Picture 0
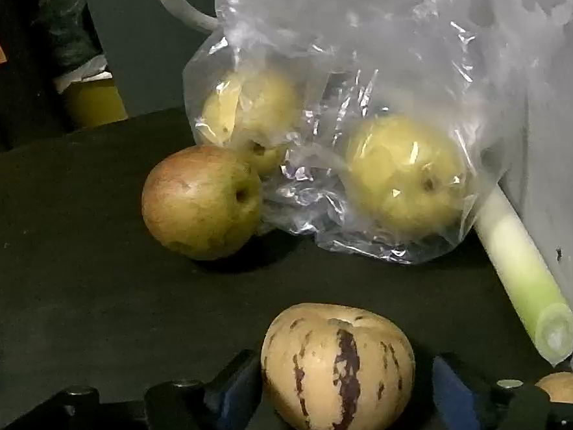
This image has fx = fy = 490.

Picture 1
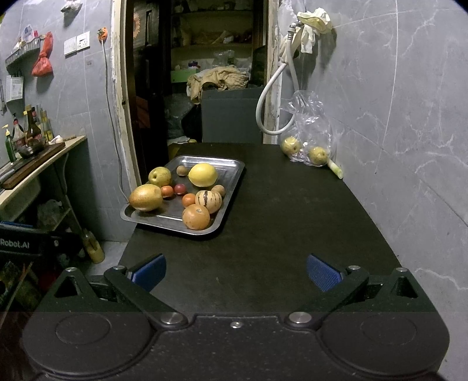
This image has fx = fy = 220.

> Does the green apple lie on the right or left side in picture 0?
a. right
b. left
a.
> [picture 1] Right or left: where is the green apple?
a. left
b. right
a.
